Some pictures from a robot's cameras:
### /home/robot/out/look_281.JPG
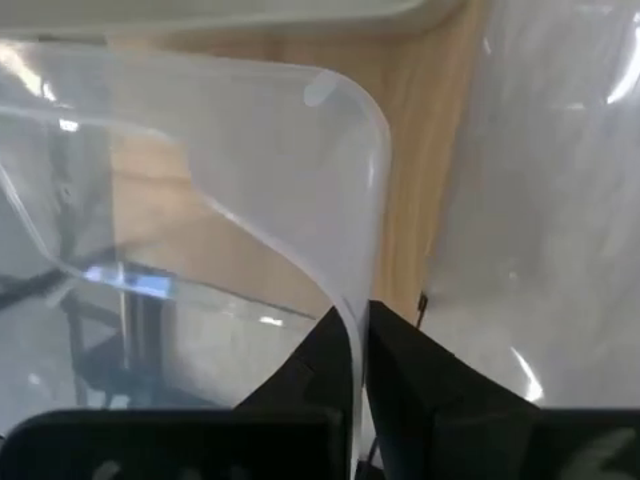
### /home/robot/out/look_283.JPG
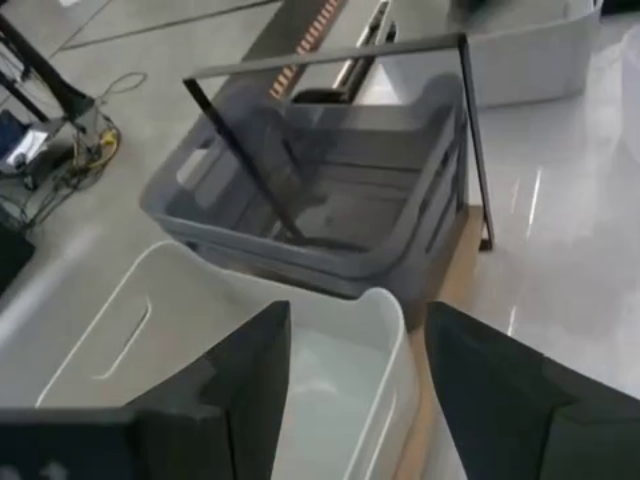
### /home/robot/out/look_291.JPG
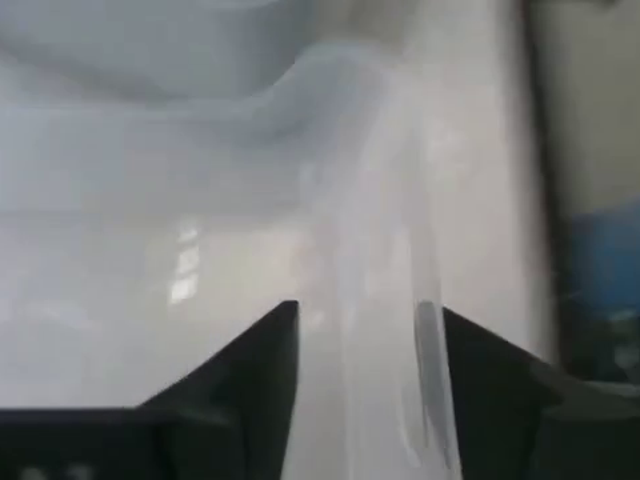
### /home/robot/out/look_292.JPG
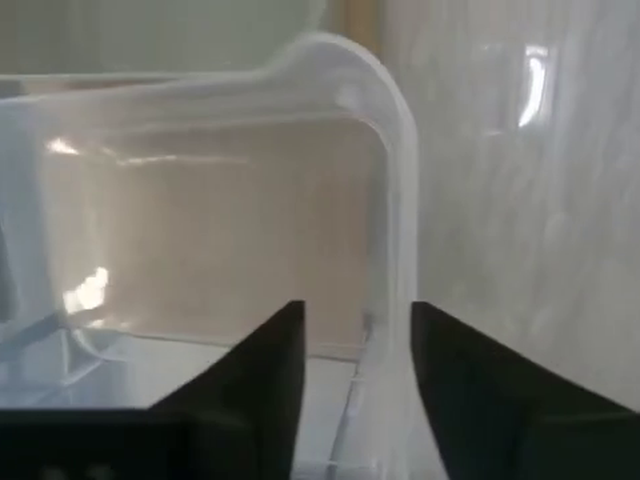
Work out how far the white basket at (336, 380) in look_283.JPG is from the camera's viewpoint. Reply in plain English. 32.3 cm from the camera.
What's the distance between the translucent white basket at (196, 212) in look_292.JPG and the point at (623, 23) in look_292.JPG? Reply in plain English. About 25.9 cm apart.
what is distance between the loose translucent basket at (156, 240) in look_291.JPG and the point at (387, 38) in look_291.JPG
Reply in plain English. Close to 14.4 cm.
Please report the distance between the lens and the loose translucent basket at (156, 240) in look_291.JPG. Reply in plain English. The loose translucent basket at (156, 240) in look_291.JPG sits about 17.6 cm away.
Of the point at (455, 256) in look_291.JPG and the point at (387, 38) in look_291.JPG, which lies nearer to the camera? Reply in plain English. Going with the point at (455, 256) in look_291.JPG.
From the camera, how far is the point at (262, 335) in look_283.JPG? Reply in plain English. I'd estimate 8.4 cm.
